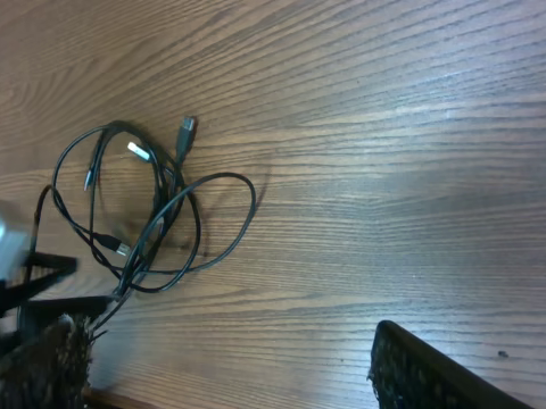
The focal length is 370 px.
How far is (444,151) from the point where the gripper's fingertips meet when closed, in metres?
0.262

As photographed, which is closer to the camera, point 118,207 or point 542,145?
point 542,145

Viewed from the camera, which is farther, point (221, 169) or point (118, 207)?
point (118, 207)

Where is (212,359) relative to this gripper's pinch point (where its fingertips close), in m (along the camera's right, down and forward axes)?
(-0.064, 0.152, 0.343)

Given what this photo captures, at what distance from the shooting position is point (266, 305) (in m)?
0.392

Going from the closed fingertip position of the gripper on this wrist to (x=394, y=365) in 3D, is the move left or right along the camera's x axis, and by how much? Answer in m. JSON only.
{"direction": "right", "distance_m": 0.037}

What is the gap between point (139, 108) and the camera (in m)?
0.413

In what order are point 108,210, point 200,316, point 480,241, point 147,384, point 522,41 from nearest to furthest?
point 522,41 < point 480,241 < point 200,316 < point 108,210 < point 147,384

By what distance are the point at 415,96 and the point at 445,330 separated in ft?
0.642

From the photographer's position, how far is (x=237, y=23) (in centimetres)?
34.8

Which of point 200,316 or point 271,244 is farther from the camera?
point 200,316

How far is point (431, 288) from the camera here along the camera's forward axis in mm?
324

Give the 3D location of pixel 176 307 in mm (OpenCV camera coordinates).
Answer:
(-119, 127, 445)

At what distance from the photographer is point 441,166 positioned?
30.4 cm

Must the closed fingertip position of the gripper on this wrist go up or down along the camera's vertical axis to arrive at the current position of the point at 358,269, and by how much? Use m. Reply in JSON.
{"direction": "down", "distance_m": 0.025}

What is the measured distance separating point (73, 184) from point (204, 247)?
224 millimetres

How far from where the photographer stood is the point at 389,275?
335mm

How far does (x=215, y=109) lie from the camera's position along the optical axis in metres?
0.375

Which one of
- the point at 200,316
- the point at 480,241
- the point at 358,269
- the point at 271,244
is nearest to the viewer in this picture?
the point at 480,241

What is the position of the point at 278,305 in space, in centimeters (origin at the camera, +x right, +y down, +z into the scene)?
(0.4, 10.5, 38.6)

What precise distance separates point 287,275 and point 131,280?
200 millimetres

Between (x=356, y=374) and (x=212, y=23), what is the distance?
0.371 m

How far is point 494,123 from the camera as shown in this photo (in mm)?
285

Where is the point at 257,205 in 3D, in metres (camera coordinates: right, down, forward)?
(-0.017, 0.001, 0.375)

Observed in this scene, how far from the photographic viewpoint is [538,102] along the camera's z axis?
273mm

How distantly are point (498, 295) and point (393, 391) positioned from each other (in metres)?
0.263

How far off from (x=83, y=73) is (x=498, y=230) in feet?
1.544
